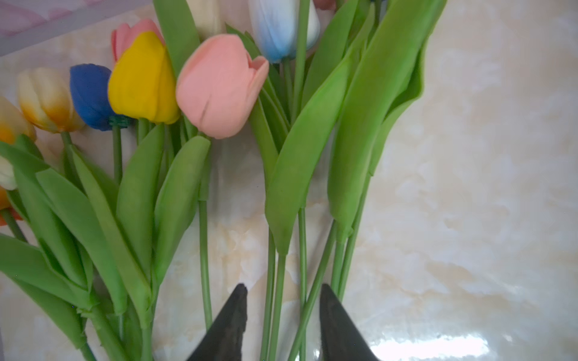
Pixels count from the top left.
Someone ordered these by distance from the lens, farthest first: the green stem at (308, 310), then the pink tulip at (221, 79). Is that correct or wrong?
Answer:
correct
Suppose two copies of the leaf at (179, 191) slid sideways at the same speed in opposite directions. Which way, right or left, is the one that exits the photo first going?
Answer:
left
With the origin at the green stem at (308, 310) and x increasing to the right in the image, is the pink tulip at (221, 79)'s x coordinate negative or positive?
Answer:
negative
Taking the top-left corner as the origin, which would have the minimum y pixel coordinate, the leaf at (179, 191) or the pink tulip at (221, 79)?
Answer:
the pink tulip
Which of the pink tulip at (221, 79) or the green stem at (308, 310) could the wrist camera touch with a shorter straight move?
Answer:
the pink tulip
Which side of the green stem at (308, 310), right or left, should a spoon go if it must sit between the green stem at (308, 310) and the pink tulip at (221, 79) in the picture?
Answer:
left
